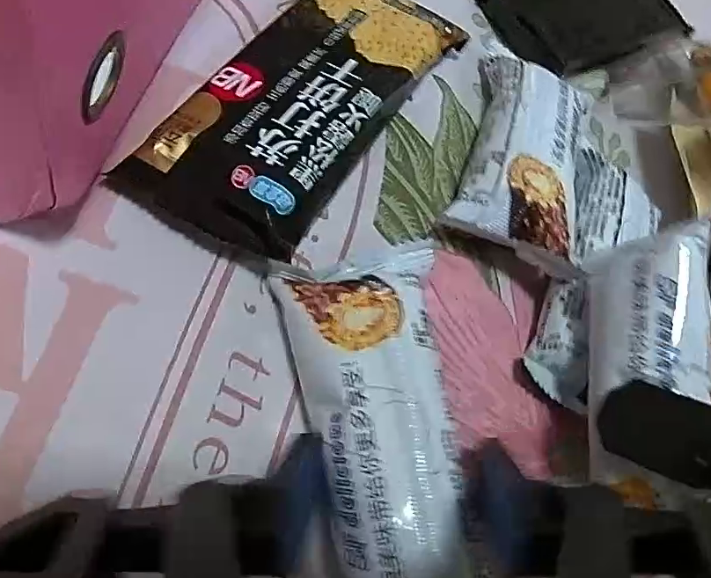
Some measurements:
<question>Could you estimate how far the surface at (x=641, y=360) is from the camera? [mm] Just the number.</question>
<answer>154</answer>
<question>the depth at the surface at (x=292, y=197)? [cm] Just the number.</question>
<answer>18.6</answer>
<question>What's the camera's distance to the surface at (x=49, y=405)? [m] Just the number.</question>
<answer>0.153</answer>
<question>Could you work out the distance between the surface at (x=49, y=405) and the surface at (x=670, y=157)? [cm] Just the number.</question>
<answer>25.6</answer>
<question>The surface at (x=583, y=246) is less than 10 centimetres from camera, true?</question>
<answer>no</answer>
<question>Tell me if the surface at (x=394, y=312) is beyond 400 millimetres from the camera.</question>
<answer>no</answer>
